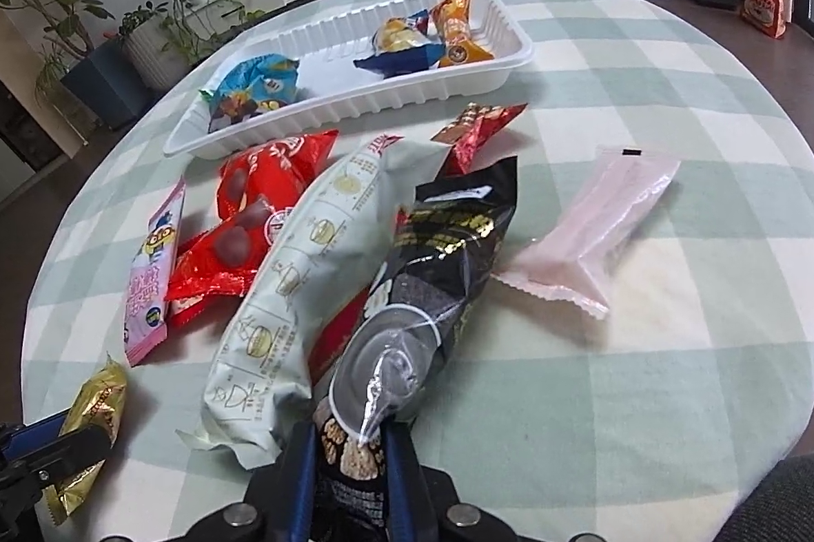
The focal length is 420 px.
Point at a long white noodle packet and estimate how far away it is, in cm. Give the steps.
Location: (333, 240)
Edge pixels: (260, 265), (341, 308)
Span in pixels = √((341 - 260)² + (308 - 265)²) = 92 px
True span ≈ 3.3 cm
Depth = focal length × true span / span in pixels = 420 × 3.3 / 92 = 15.1 cm
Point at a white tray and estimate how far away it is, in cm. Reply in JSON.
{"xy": [352, 91], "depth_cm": 22.6}
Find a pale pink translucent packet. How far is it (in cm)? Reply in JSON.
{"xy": [566, 262], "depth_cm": 12.7}
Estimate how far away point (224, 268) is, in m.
0.174
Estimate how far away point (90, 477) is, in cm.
16.7
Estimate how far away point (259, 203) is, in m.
0.172
